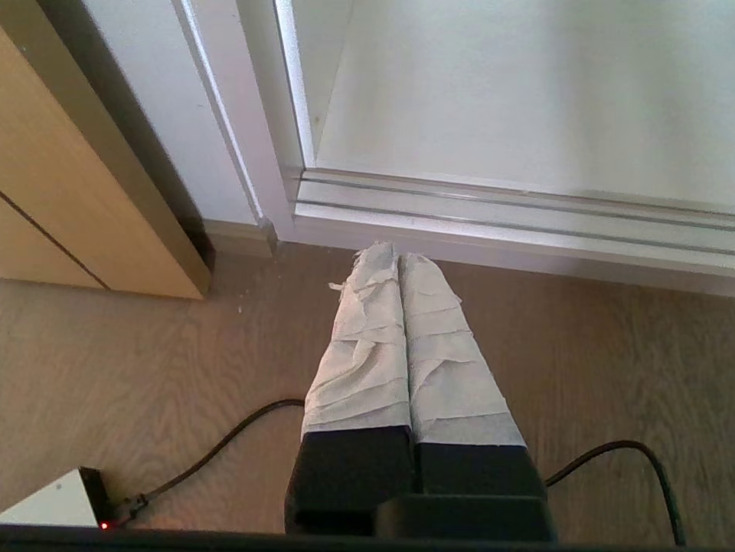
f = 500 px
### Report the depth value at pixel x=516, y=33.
around 95.2 centimeters

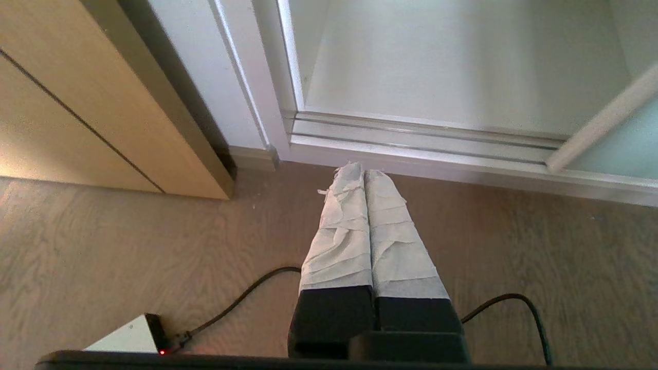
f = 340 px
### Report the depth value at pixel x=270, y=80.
around 57.4 centimeters

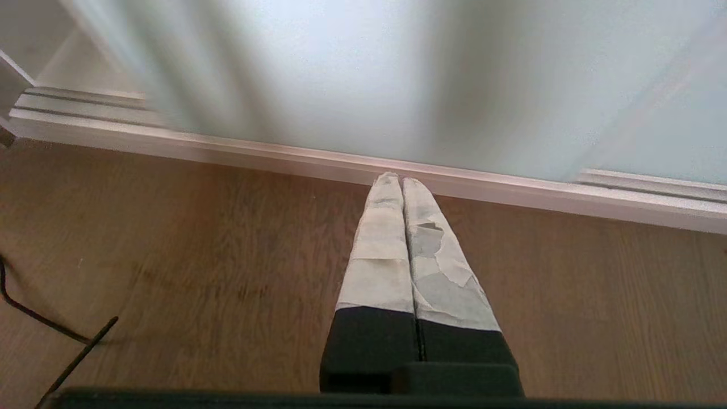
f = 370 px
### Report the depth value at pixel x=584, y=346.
around 69.6 centimeters

